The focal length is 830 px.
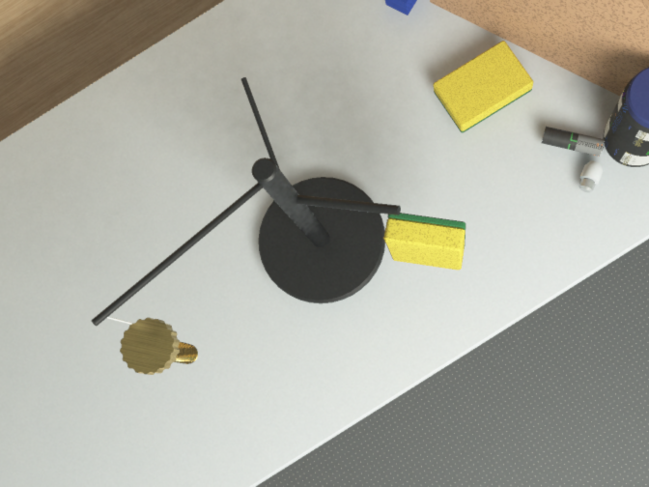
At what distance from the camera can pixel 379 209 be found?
2.549ft

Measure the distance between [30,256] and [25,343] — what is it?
111mm

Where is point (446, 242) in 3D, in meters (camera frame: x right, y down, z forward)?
(0.114, -0.001, 0.774)

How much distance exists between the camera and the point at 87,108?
1.11 meters

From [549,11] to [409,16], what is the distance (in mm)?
210

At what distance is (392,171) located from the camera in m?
1.03

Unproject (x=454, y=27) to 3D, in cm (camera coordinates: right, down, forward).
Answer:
(16.4, -27.3, 105.0)

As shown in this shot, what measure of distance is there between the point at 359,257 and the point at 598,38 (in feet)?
1.20

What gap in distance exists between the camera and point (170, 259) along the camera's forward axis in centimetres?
69.1

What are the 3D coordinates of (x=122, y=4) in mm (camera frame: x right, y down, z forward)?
(-328, -388, 1371)

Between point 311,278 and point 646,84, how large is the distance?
1.419 ft

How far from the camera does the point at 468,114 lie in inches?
39.30

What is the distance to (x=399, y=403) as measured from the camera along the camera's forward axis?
5.172ft

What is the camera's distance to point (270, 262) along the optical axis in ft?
3.33

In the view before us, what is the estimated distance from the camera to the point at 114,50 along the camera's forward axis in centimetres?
147.0

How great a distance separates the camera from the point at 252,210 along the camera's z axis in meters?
1.05
